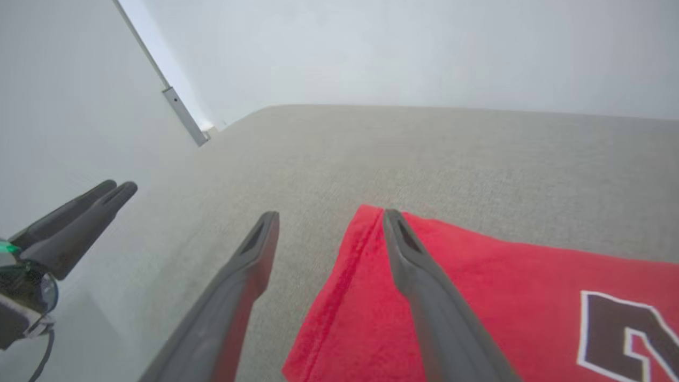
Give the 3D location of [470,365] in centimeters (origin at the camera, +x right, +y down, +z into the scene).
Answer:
(2.8, 3.7, 5.3)

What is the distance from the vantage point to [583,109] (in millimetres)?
453

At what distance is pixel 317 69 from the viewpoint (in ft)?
2.25

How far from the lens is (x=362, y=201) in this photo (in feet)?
0.87

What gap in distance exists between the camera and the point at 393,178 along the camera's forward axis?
27.8 cm

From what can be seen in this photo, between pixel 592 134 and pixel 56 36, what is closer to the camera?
pixel 592 134

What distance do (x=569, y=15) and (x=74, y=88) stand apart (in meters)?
1.20

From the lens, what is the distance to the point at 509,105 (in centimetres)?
51.2

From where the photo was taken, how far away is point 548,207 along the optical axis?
0.688 feet

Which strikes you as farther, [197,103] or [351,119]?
[197,103]

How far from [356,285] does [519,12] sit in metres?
0.51

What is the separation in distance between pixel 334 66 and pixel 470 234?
0.58 metres

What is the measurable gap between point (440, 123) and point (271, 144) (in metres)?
0.24

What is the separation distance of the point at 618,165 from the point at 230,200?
397 mm

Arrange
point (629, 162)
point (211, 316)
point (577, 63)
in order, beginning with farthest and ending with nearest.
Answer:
point (577, 63) → point (629, 162) → point (211, 316)

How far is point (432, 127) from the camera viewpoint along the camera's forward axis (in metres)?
0.34

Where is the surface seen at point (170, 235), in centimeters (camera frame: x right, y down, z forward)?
(-21.0, 5.5, 32.2)

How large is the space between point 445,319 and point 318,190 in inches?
9.40

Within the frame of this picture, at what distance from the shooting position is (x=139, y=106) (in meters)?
0.94

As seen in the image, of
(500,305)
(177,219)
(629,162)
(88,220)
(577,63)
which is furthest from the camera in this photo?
(577,63)

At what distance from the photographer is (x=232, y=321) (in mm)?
65

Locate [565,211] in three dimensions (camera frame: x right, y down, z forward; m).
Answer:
(0.177, 0.016, 0.203)

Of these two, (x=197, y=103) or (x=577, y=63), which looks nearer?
(x=577, y=63)
